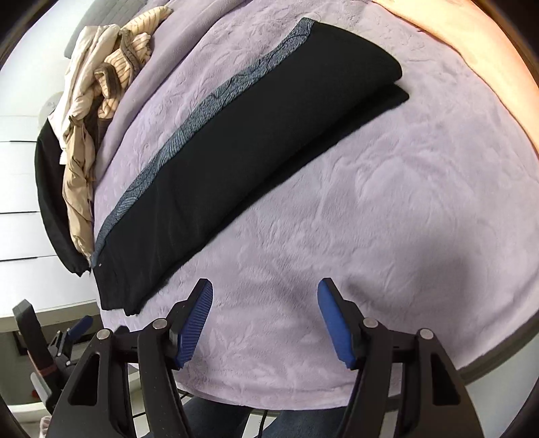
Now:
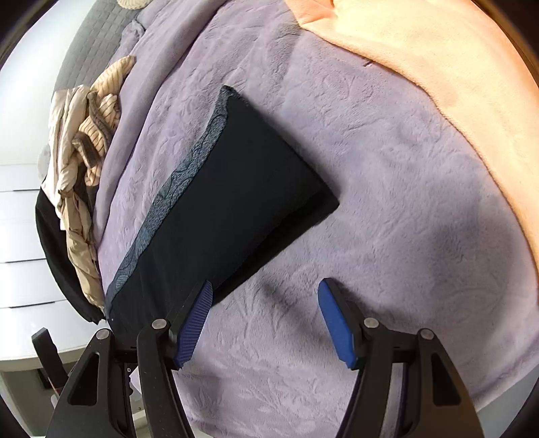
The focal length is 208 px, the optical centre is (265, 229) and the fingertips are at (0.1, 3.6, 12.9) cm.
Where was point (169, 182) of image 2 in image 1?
[227, 84]
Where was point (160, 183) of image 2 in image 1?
[211, 89]
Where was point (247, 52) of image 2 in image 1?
[321, 4]
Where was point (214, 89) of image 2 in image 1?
[288, 22]
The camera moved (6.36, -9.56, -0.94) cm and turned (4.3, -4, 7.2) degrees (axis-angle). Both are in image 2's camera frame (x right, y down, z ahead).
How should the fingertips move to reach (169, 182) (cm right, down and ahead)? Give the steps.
Same point in image 1: (227, 84)
Lens distortion: too large to triangulate
Depth by eye: about 22.2 cm
Right of the camera: about -11.3 cm
Down from the camera: about -5.6 cm
Offset = (right, down, depth) - fingertips = (-11.3, -5.6, 22.2) - (0.1, 3.6, 12.9) = (-11.4, -9.2, 9.3) cm
Between the fingers? no
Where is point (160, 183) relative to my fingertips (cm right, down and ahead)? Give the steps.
Same point in image 1: (211, 89)
Lens distortion: too large to triangulate
Depth by eye: about 24.9 cm
Right of the camera: about -14.0 cm
Down from the camera: about -6.3 cm
Offset = (right, down, depth) - fingertips = (-14.0, -6.3, 24.9) - (0.1, 3.6, 12.9) = (-14.1, -9.9, 12.0) cm
Between the fingers? no
